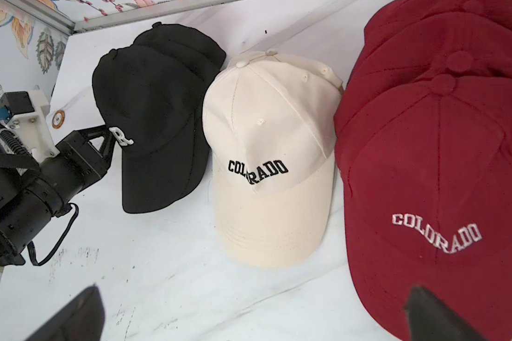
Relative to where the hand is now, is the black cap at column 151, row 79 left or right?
It's left for the black cap.
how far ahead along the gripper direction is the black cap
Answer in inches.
Still 14.2 inches.
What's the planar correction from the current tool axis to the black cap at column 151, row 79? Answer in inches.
Go 5.8 inches left and 1.9 inches down.
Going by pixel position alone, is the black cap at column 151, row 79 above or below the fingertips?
The black cap at column 151, row 79 appears above the fingertips in the picture.
